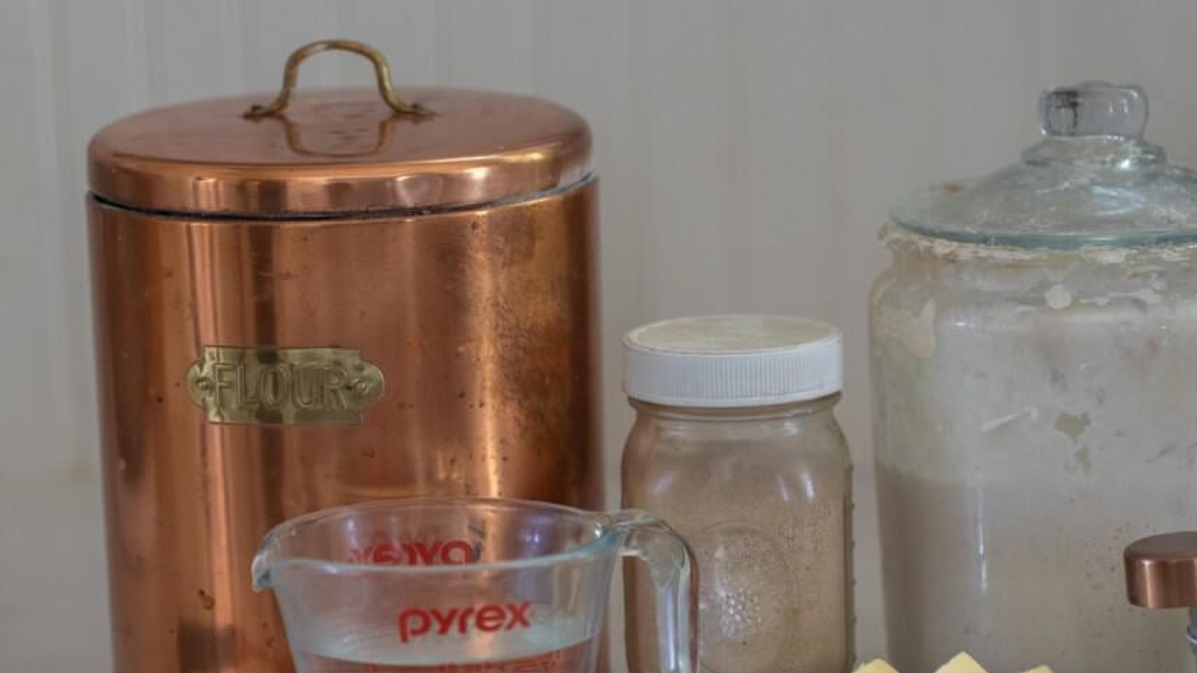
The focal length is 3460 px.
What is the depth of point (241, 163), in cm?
110.3
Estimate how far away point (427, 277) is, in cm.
111.1
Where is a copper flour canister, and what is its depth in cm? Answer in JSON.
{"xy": [324, 351], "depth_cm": 110.6}
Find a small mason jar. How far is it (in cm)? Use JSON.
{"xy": [742, 504], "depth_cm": 113.1}
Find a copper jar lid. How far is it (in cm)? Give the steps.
Pixel: (339, 153)
Edges: (90, 161), (588, 139)
Size in pixels = sqrt((588 - 90)^2 + (161 - 139)^2) = 498 px
Actual size: about 16.3 cm
Depth = focal length * actual size / size in pixels = 3460 * 16.3 / 498 = 113.2 cm
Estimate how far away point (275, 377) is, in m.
1.109
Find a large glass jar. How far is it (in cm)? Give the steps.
Pixel: (1081, 399)
Edges: (1012, 669), (1141, 94)
Size in pixels = sqrt((1141 - 1012)^2 + (669 - 94)^2) = 589 px
Actual size: about 19.3 cm
Depth = focal length * actual size / size in pixels = 3460 * 19.3 / 589 = 113.4 cm
